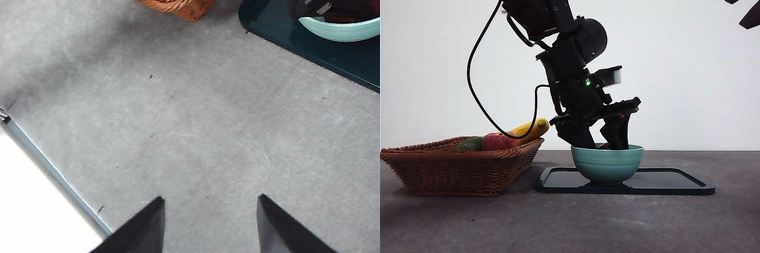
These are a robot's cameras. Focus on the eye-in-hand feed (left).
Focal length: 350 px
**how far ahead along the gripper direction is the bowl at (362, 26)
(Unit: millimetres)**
188 millimetres

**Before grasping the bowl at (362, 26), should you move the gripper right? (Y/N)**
Y

